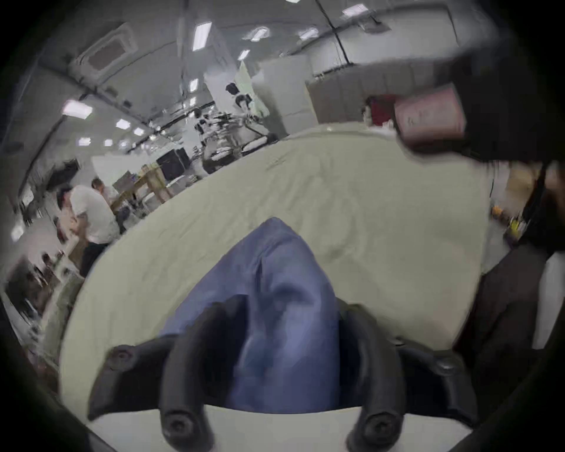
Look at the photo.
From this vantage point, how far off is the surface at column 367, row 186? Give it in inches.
11
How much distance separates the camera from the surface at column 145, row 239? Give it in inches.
19
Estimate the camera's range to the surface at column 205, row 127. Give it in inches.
111
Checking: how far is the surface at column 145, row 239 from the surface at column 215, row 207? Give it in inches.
13
